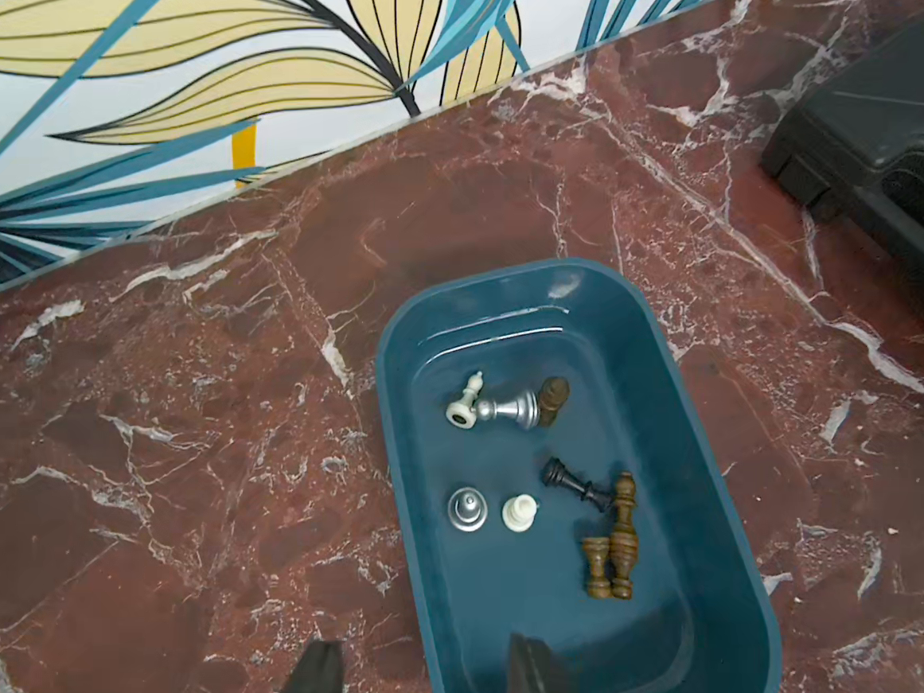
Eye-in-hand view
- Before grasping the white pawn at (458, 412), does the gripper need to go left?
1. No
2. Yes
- 1
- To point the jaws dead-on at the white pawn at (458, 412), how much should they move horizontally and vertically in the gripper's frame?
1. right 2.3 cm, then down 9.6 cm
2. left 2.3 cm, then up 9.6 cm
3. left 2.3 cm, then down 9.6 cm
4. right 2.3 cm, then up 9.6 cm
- 1
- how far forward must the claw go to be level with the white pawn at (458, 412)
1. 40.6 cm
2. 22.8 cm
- 2
